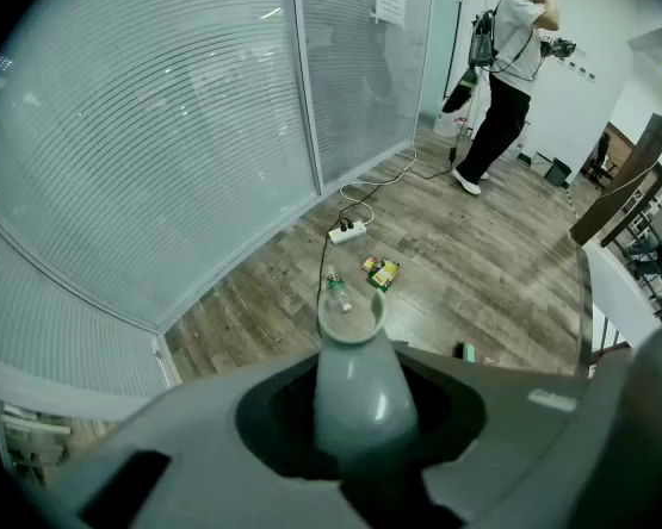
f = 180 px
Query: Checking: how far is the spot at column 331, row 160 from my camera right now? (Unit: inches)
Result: The camera sees the spot at column 331, row 160 at a depth of 42.9 in.
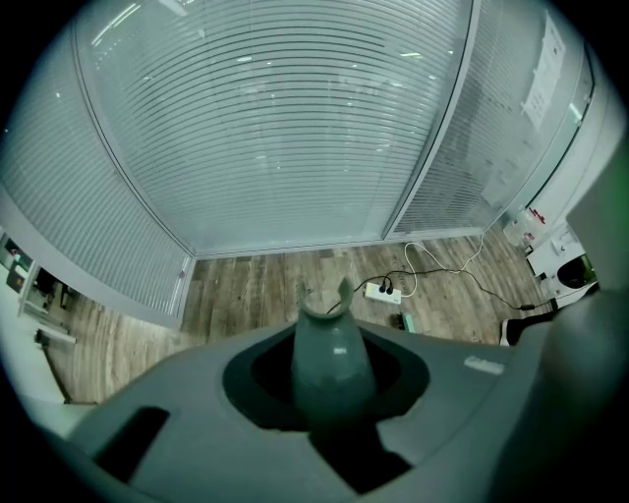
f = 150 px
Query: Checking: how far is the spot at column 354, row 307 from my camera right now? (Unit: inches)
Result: The camera sees the spot at column 354, row 307 at a depth of 29.3 in.
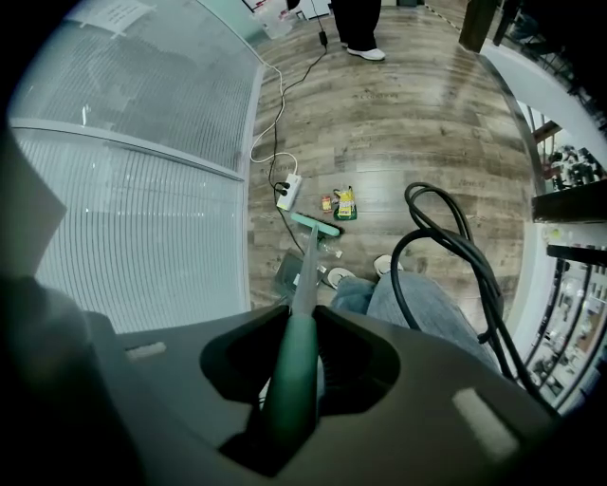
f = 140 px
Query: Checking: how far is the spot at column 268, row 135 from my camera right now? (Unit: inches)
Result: The camera sees the spot at column 268, row 135 at a depth of 34.4 in.
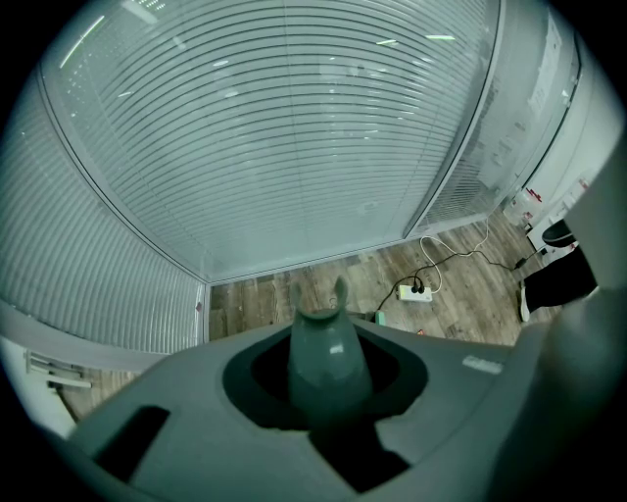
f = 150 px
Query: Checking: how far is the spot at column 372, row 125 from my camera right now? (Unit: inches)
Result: The camera sees the spot at column 372, row 125 at a depth of 13.2 in.
